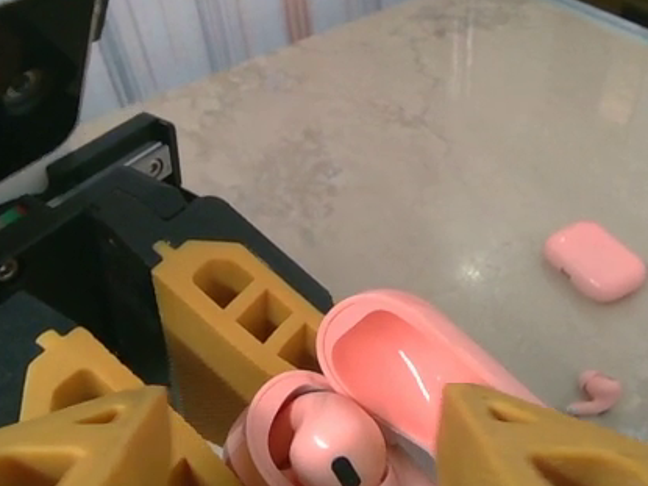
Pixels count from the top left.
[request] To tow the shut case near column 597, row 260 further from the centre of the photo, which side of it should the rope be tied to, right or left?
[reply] right
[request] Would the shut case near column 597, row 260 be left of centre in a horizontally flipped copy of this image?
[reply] yes
